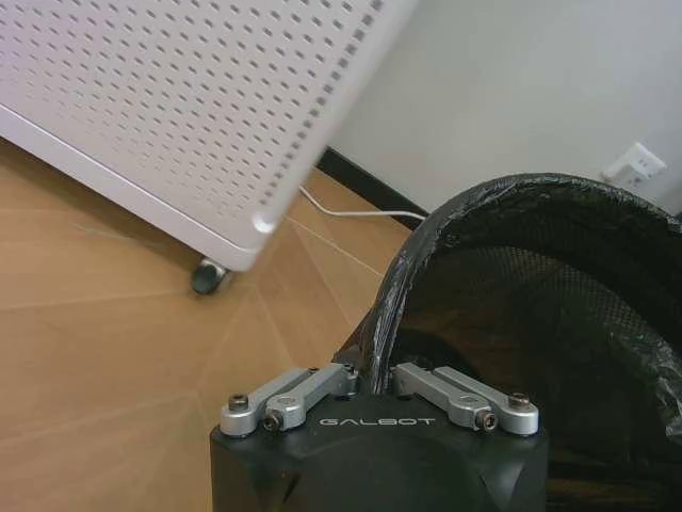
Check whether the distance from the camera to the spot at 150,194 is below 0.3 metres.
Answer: no
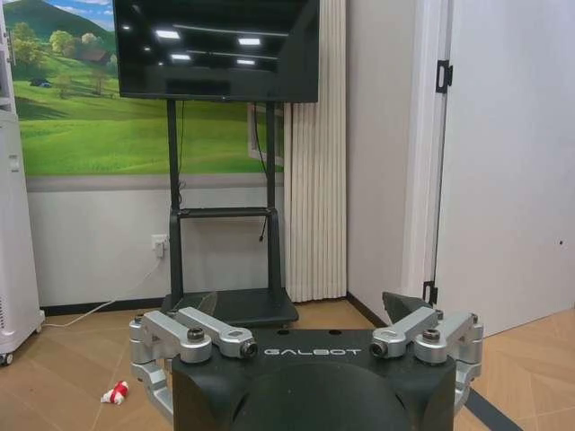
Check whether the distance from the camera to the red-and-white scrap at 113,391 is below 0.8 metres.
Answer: no
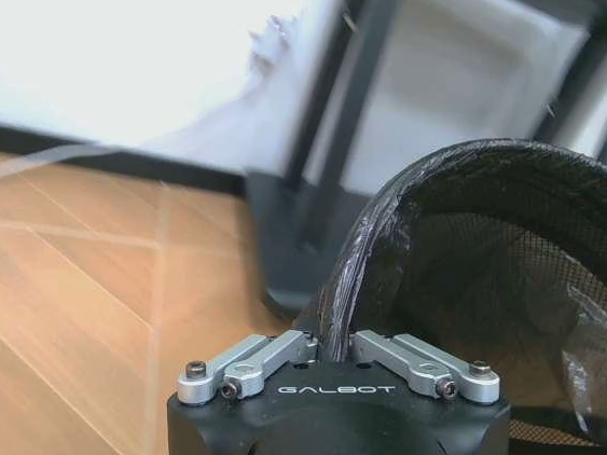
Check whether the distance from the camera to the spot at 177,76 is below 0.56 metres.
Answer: no
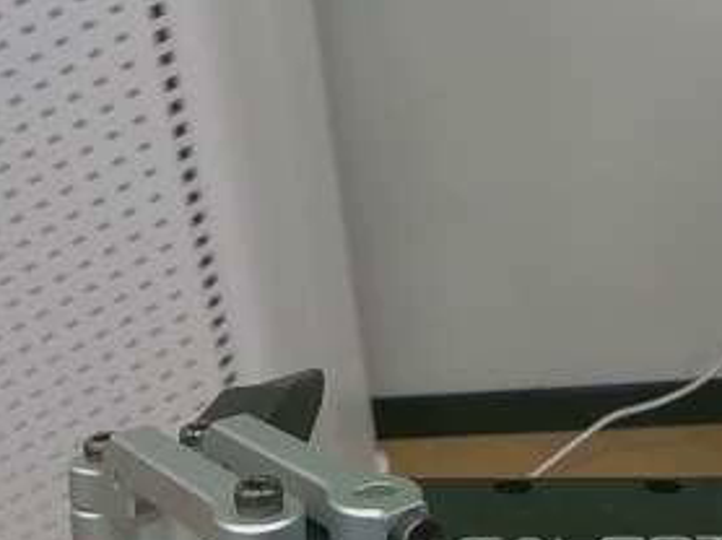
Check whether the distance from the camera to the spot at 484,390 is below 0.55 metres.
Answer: no
